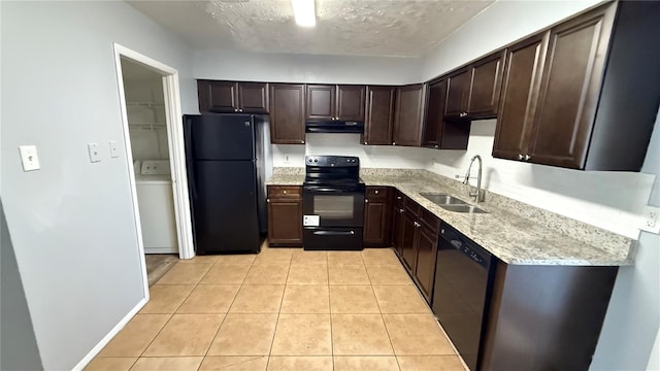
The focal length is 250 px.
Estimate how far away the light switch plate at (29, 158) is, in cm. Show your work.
Edge pixels: (27, 145), (31, 171)
Real size ≈ 13.5 cm
Size in the image = √((31 − 27)² + (171 − 145)²) = 26 px
Distance = focal length × real size ÷ size in the image = 250 × 13.5 ÷ 26 = 129.8 cm
